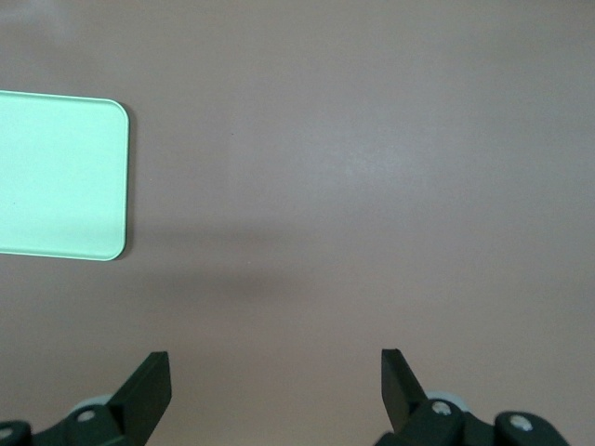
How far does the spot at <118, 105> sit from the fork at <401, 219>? I'd need a view that shows the fork, and this one doesn't.
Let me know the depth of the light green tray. 59.4 centimeters
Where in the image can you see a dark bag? I'd need a view that shows the dark bag, and this one doesn't.
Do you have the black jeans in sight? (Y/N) N
